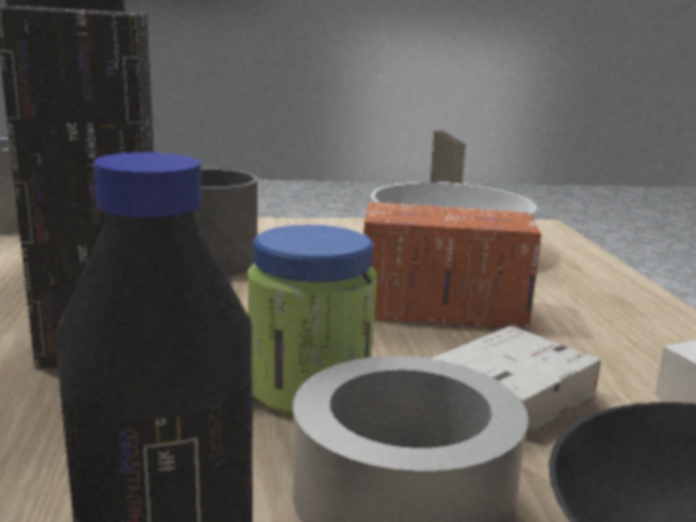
Is the camera more than 60 inches away from point (638, 334)? Answer yes or no.
Answer: No.
Point (79, 380) vs the box at (532, 370), which is nearer the lens? Reply in plain English.
Answer: That would be point (79, 380).
which one closer to camera, point (359, 345) or point (524, 204)? Reply in plain English.
Answer: point (359, 345)
Which is nearer to us in this shot, point (307, 320) or point (219, 402)? Reply in plain English.
Answer: Point (219, 402) is nearer.
what is distance of point (511, 405) to the camera
In inches, please. Reply in plain English.
Answer: About 14.0 inches.
